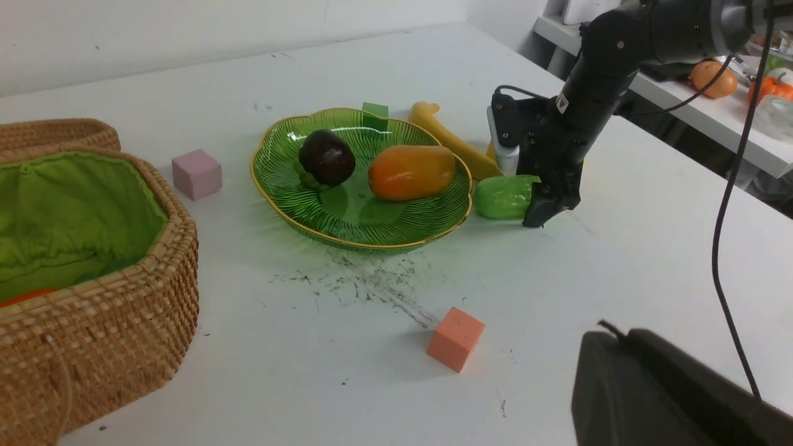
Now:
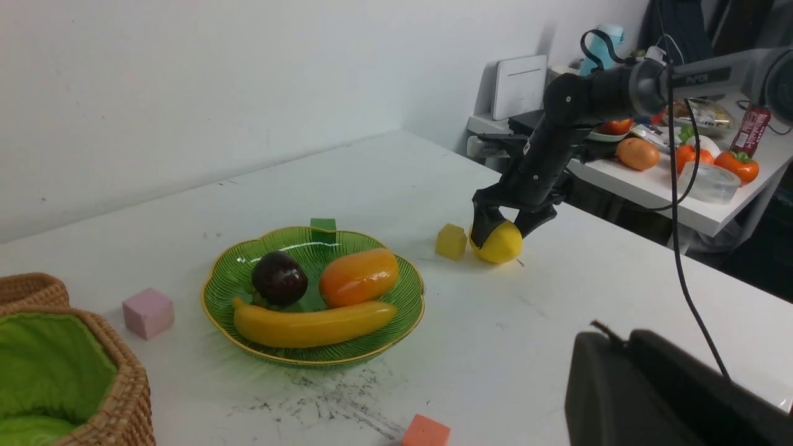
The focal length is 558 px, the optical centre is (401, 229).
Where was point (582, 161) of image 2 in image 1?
[652, 80]
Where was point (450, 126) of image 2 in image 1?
[516, 25]
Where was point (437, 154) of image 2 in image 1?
[499, 53]
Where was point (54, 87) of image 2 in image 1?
out of view
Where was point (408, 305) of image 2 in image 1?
[455, 202]
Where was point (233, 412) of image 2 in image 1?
[274, 280]
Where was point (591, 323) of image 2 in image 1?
[638, 246]
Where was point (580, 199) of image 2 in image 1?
[641, 118]
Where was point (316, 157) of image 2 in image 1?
[372, 40]
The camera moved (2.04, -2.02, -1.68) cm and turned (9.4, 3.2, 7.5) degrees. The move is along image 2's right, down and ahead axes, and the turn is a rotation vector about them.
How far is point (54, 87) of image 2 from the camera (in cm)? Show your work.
Match in image 1: out of view, so can't triangulate
Estimated depth: about 65.6 cm
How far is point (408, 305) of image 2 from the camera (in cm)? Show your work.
Match in image 1: (455, 202)
Lens distortion: small
Without the rotation = (455, 202) rotated by (-9.4, -3.2, -7.5) degrees = (426, 289)
Parallax in x = 426 - 408 = 18 px
Pixels from centre = 426 - 401 = 25 px
Depth = (focal length * move right - pixels from centre * move ahead) / parallax = (558 * 2.04 - 25 * (-1.68)) / 18 = (1138.32 - (-42)) / 18 = 1180.32 / 18 = 65.6 cm
